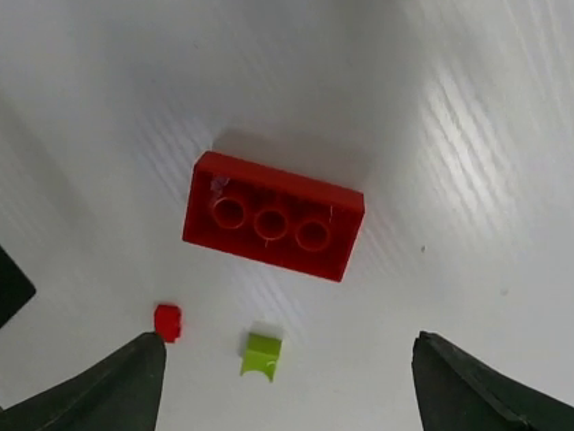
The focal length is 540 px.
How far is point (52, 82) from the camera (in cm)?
20.3
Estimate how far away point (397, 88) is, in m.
0.193
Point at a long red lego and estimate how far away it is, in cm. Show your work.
Pixel: (257, 212)
Edges: (190, 193), (354, 239)
Span in pixels = sqrt((354 - 190)^2 + (239 - 193)^2) = 170 px
Actual span: about 6.4 cm
Depth = focal length * actual span / span in pixels = 540 * 6.4 / 170 = 20.3 cm
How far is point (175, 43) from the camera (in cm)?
19.3
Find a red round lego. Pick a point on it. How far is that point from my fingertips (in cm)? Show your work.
Where the fingertips would meet: at (286, 346), depth: about 14.9 cm
Red round lego: at (167, 315), depth: about 24.5 cm
Forward = object depth - fingertip depth = 24.5 - 14.9 = 9.6 cm
Right of the fingertips: about -5.6 cm
Down from the fingertips: about 0.0 cm
Distance = sqrt(forward^2 + right^2 + down^2) = sqrt(9.6^2 + (-5.6)^2 + 0.0^2) = 11.1 cm
